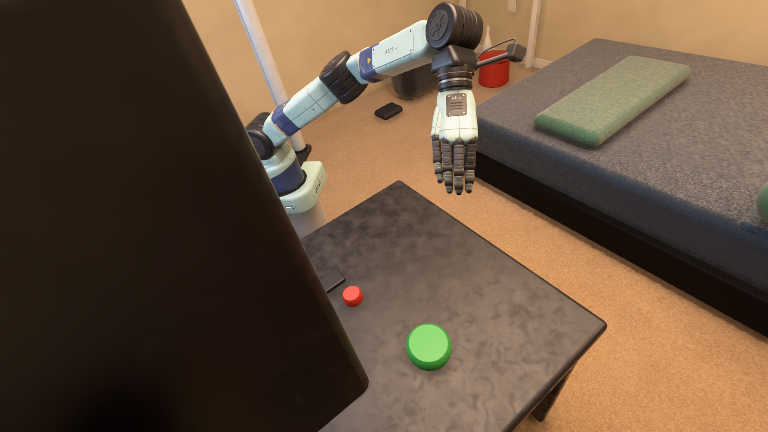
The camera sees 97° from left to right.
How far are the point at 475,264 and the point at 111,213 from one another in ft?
2.75

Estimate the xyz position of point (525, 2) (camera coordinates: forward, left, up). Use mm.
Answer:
(3077, -1265, 1909)

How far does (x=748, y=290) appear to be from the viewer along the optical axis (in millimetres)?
1288

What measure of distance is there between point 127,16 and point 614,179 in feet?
5.93

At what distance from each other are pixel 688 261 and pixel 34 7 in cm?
189.8

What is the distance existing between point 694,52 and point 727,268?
181.4 centimetres

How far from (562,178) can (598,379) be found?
0.92 metres

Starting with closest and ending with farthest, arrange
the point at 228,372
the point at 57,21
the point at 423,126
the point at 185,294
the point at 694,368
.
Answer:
the point at 57,21
the point at 185,294
the point at 228,372
the point at 694,368
the point at 423,126

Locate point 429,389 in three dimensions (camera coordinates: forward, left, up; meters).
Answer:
(0.703, -0.093, -0.354)

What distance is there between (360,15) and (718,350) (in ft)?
10.62

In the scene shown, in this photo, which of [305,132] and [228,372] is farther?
[305,132]

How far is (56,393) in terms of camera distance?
0.609 ft

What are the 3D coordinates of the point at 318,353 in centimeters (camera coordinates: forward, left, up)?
(31.7, 6.0, -12.7)

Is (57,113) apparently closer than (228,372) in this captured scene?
Yes

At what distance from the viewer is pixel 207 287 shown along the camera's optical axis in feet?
0.69

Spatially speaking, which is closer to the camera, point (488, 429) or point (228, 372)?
point (228, 372)

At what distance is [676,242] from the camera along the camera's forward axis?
1447mm

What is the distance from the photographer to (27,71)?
0.12 meters

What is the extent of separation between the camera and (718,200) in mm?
1344

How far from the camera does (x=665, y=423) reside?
121.4 cm

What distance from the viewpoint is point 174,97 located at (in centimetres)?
15.1

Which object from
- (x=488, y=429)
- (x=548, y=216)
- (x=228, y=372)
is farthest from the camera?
(x=548, y=216)

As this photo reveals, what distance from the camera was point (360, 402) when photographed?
70.6 cm
